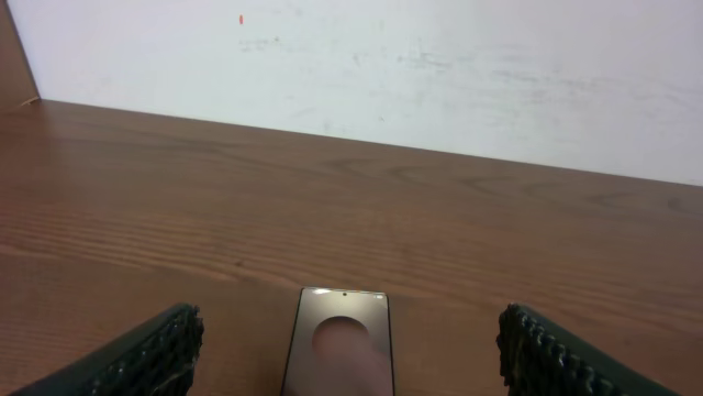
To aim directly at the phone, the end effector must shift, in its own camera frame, down.
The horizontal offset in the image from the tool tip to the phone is 10 mm to the left.
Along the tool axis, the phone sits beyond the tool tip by 119 mm.
